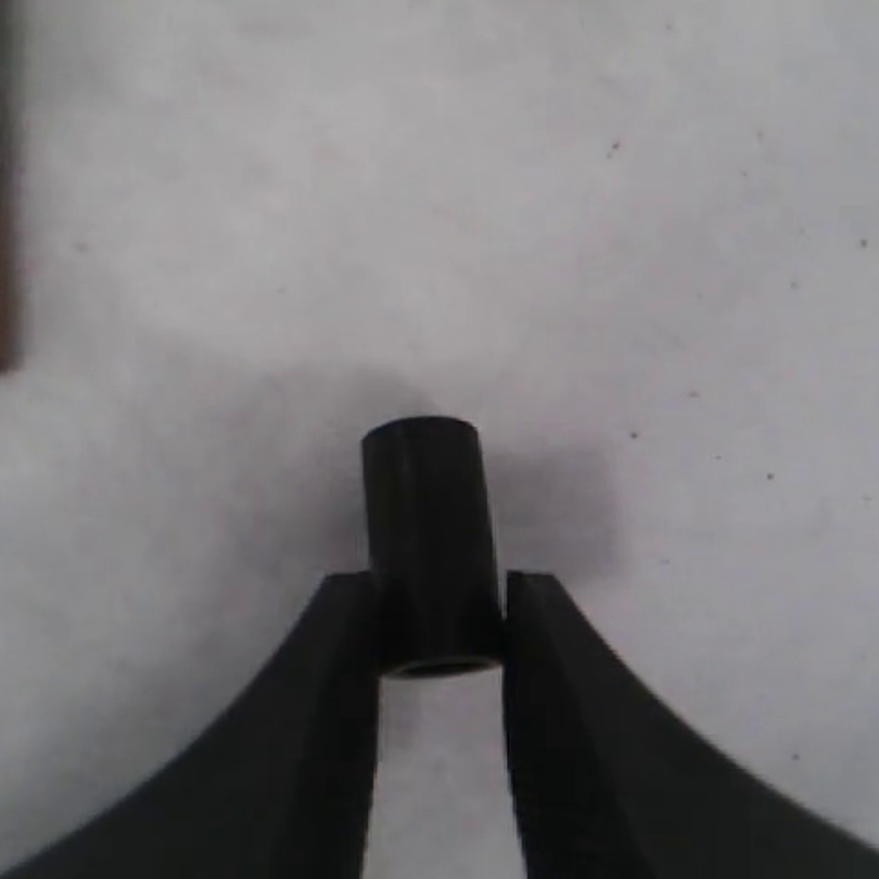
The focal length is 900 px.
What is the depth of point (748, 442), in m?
0.166
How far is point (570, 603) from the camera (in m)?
0.106
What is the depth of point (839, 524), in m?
0.171
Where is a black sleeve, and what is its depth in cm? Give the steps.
Pixel: (429, 531)
Edges: (368, 552), (492, 541)
Size in pixels = sqrt((492 - 368)^2 + (552 - 541)^2) = 124 px
Real size: about 1.6 cm
Depth = focal length * real size / size in pixels = 900 * 1.6 / 124 = 11.6 cm
